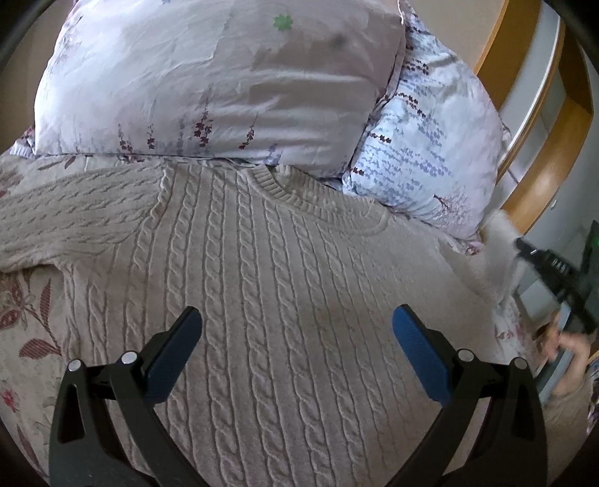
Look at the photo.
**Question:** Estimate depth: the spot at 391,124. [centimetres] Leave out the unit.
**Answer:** 30.3

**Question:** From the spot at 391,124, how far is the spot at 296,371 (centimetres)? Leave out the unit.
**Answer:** 35.0

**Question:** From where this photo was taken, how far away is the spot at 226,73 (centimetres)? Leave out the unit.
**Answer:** 18.1

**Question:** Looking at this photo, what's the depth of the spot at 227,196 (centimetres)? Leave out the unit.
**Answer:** 23.4

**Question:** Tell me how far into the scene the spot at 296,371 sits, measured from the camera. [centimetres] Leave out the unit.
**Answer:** 13.9

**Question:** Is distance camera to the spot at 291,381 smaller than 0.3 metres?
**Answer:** yep

